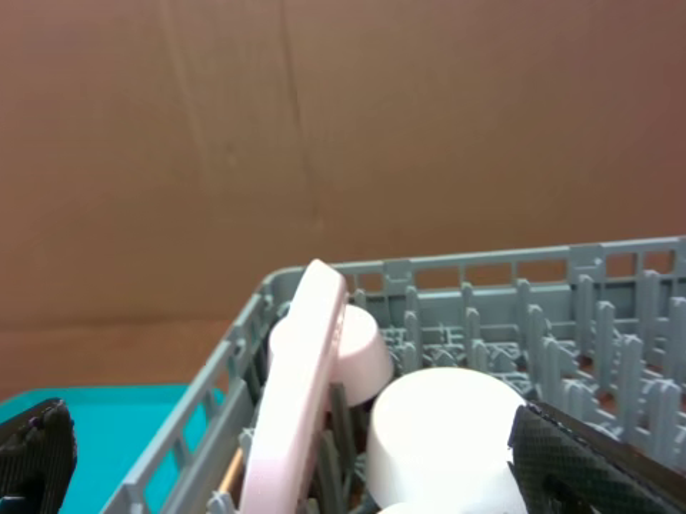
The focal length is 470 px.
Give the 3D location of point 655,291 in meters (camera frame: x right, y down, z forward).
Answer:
(0.303, 0.034, 0.485)

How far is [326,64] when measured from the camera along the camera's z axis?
0.546 m

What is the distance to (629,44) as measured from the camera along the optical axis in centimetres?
50.6

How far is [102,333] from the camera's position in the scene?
27.69 inches

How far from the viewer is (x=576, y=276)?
0.499 metres

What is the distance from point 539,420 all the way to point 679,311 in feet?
1.217

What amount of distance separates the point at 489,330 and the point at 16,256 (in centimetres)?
72.6

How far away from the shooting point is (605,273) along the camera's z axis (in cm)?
49.4

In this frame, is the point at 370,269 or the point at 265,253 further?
the point at 265,253

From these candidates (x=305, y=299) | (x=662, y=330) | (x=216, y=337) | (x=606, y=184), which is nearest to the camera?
(x=305, y=299)

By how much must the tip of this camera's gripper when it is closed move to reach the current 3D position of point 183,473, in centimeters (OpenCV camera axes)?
(-10.3, 11.9, 22.3)

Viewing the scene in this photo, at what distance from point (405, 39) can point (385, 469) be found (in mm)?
447

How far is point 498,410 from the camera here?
0.294 metres

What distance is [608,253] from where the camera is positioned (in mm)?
486

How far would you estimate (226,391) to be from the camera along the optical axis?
427 mm

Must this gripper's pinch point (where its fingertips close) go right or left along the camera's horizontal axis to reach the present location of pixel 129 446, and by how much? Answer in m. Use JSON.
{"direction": "left", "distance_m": 0.203}

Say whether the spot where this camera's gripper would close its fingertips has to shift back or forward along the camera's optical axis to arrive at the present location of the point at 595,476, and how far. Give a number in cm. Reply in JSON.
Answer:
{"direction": "back", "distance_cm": 2.0}

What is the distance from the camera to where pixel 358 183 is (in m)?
0.594

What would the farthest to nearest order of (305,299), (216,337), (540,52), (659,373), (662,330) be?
(216,337) > (540,52) > (662,330) > (659,373) > (305,299)

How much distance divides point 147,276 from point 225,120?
10.77 inches

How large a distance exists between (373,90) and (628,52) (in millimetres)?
262

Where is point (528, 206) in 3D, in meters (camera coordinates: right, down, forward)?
(0.218, -0.061, 0.578)

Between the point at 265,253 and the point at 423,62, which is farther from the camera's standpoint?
the point at 265,253

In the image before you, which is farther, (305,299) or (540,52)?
(540,52)

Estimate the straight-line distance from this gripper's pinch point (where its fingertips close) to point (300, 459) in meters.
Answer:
0.122

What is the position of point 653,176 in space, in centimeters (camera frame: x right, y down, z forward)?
(34.2, -9.0, 55.0)

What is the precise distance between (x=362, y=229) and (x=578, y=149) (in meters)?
0.262
